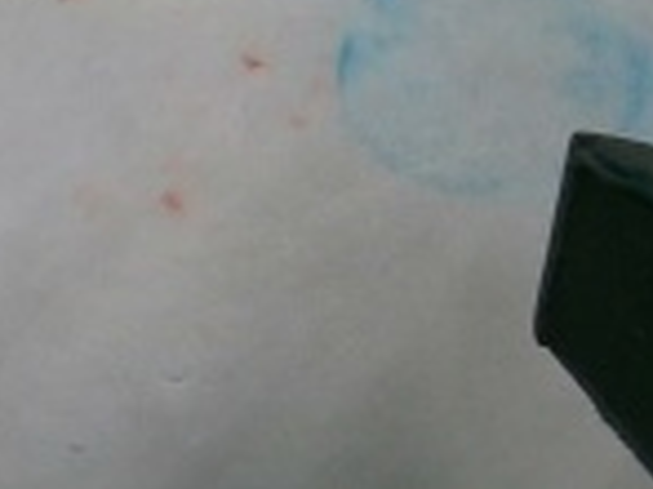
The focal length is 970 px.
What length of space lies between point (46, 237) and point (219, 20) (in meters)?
0.050

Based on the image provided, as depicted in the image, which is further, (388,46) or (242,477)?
(388,46)

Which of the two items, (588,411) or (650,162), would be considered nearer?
(650,162)

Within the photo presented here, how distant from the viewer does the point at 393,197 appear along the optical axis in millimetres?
147

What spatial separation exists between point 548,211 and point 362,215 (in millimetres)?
26

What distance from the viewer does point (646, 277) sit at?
0.094 m

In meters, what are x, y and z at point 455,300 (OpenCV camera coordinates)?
(0.017, 0.008, 0.138)

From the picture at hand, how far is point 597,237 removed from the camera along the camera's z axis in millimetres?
100

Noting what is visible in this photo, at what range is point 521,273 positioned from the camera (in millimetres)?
139

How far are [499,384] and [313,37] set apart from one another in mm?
67

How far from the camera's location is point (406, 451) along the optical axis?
0.127 meters

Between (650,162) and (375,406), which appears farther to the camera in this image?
(375,406)

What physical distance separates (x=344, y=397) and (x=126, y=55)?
74 mm

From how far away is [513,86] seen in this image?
156 mm

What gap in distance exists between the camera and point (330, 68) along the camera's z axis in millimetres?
161

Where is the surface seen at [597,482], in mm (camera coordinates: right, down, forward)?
(31, 29, 124)

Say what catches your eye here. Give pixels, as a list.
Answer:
- faint blue ring stain (490, 64)

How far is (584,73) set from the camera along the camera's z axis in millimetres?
156
